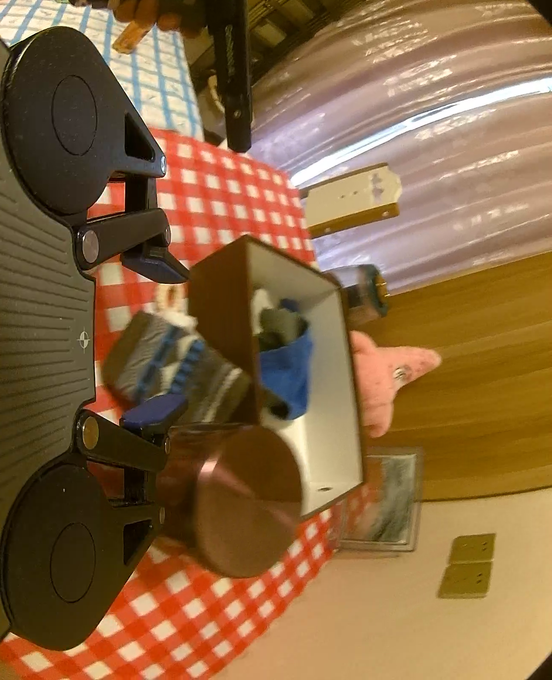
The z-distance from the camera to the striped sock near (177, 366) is 12 inches.
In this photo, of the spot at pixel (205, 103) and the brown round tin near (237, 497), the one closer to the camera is the brown round tin near (237, 497).
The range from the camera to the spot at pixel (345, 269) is 23 inches.
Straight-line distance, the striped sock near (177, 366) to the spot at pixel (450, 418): 23 inches.
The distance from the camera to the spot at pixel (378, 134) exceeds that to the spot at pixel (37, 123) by 49 inches.
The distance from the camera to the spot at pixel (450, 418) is 23 inches.
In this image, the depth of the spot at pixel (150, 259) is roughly 4 inches.
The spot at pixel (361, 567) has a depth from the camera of 19 inches.
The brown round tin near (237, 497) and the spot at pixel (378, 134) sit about 67 inches from each other.
